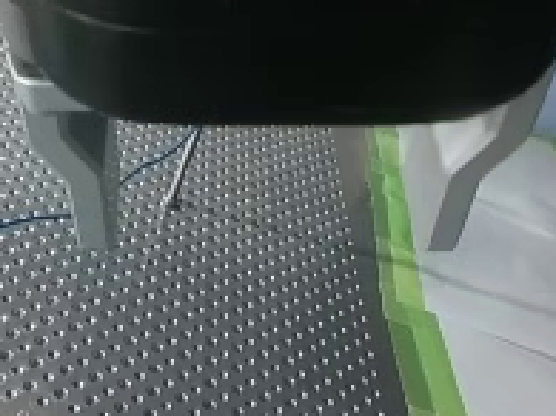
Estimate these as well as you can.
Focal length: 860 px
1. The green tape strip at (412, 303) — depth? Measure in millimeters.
767 millimetres
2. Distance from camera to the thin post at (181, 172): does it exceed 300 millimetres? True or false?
true
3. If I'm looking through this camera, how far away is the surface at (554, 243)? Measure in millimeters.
993 millimetres
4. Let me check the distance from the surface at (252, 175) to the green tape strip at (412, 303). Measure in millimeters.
193 millimetres
